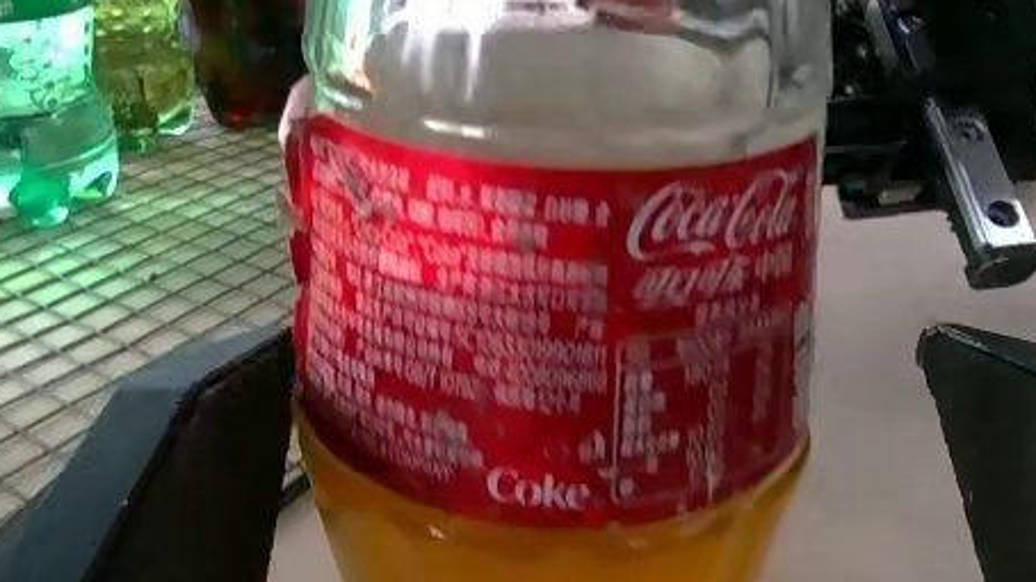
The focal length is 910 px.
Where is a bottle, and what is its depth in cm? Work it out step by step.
Location: (525, 432)
Opposite edges: (302, 289), (811, 289)
Span in the image = 811 − 302 = 509 px
True span ≈ 4.9 cm
Depth = focal length × true span / span in the image = 910 × 4.9 / 509 = 8.8 cm
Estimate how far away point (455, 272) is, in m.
0.075
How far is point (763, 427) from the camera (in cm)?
8.7
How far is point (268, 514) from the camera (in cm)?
8.5
